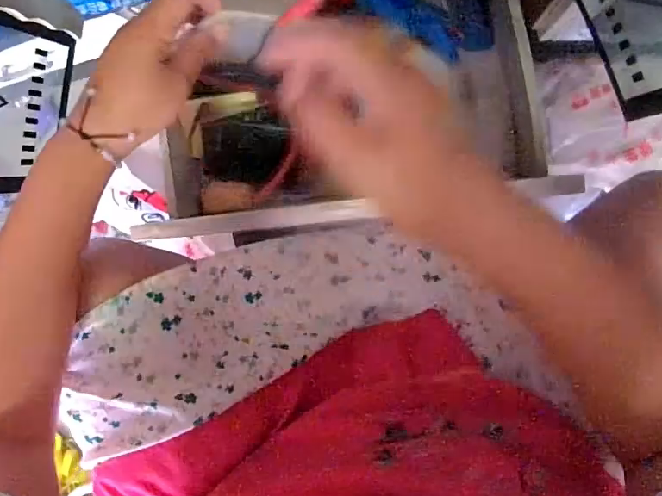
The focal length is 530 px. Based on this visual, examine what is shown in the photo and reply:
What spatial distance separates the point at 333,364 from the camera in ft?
1.315

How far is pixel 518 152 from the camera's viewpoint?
0.568 m

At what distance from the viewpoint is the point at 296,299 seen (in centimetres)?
46.2

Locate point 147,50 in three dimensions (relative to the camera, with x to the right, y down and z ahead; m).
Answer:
(-0.106, -0.118, 0.285)

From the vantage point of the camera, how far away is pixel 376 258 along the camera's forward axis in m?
0.494

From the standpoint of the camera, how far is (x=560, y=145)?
64.6 cm

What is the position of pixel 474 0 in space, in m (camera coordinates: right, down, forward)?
(0.177, -0.276, 0.547)

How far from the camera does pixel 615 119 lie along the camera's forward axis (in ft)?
1.971

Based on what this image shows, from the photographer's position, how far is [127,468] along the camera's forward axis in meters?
0.335

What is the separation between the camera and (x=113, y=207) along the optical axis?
0.663 meters

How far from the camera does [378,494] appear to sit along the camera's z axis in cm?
29.2
